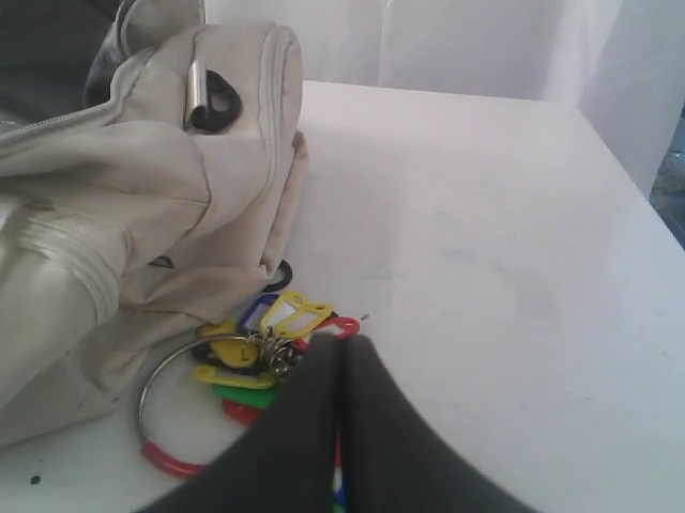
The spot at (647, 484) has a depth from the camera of 28 cm.
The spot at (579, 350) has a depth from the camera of 35 cm.
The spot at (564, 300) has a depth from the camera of 39 cm.
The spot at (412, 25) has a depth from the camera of 72 cm.
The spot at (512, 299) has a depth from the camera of 38 cm.
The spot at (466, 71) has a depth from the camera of 75 cm.
